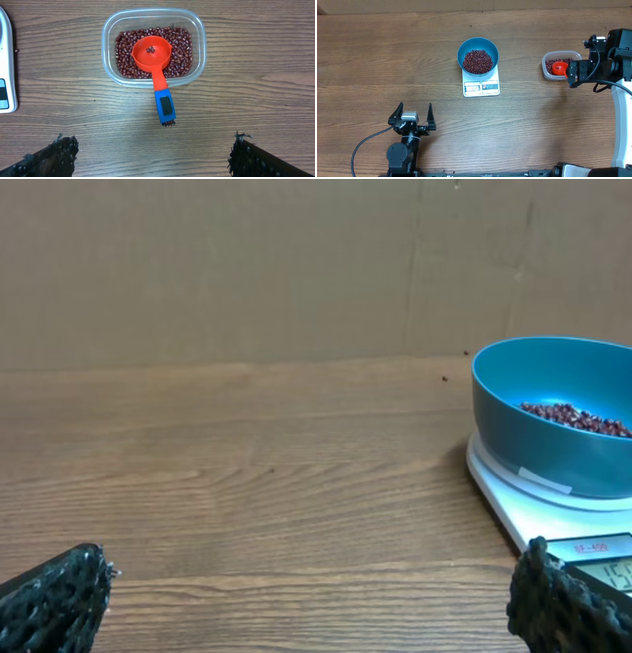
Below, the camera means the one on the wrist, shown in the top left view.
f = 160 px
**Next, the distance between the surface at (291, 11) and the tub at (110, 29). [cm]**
36.3 centimeters

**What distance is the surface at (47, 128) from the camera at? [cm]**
30.4 centimeters

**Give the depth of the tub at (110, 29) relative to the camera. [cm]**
24.6 centimeters

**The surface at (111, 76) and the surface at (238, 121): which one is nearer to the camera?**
the surface at (111, 76)

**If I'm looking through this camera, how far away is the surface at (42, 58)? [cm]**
30.5 centimeters

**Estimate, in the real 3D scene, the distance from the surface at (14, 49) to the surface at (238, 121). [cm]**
45.7 centimeters

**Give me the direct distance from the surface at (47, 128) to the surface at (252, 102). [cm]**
40.5 centimeters

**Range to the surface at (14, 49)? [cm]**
30.3 centimeters

